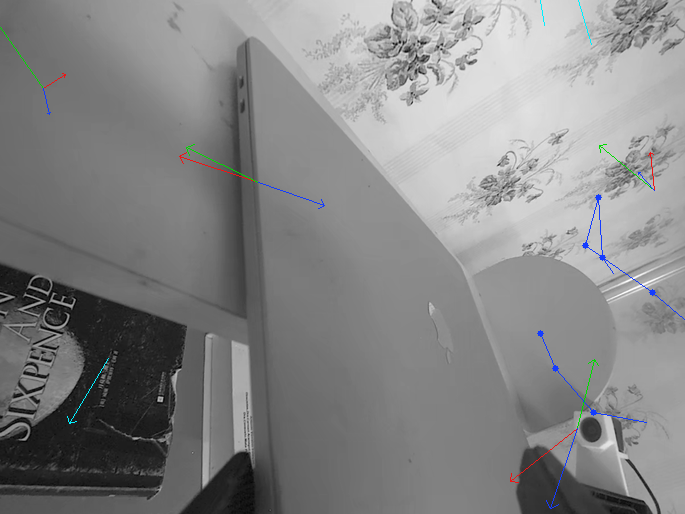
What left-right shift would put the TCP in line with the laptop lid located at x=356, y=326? 1.4 centimetres to the left.
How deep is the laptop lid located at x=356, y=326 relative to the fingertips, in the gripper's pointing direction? 5.5 centimetres.
